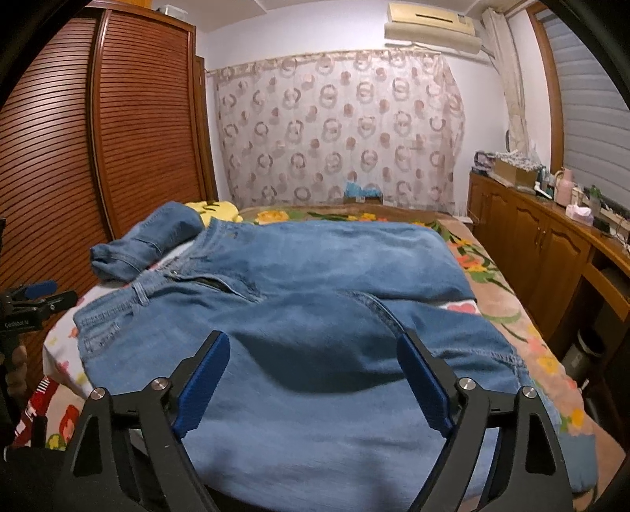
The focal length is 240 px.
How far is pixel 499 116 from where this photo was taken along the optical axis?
1396mm

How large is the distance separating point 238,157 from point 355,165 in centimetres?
108.7

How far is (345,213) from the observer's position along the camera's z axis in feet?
4.640

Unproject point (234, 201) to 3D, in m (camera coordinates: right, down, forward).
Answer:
(-0.733, -0.739, 2.375)

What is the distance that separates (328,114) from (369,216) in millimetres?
1138

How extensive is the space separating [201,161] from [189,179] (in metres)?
0.162

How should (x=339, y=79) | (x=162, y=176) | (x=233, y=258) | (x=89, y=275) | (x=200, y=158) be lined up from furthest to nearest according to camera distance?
(x=339, y=79) > (x=200, y=158) > (x=162, y=176) > (x=89, y=275) > (x=233, y=258)

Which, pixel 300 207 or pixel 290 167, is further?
pixel 290 167

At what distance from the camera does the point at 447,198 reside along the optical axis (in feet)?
6.174

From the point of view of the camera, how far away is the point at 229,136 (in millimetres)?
2061

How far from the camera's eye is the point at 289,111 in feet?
6.101

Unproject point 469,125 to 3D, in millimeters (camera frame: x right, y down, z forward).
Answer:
(1351, -1268, 1550)

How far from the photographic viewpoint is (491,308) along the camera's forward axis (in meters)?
0.571

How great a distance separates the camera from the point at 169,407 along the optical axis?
6.4 cm

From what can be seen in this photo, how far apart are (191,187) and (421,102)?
185.7 cm

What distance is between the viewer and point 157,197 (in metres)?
1.011

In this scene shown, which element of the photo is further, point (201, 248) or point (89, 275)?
point (89, 275)

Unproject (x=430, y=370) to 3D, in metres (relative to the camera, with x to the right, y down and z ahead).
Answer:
(0.044, 0.034, 0.080)

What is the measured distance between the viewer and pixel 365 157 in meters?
1.937

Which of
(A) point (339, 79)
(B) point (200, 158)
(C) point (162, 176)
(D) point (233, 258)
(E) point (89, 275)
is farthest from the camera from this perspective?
(A) point (339, 79)

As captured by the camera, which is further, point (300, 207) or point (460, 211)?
point (460, 211)

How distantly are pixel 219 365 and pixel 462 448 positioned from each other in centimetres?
9.5

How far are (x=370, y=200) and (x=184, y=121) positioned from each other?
4.757ft
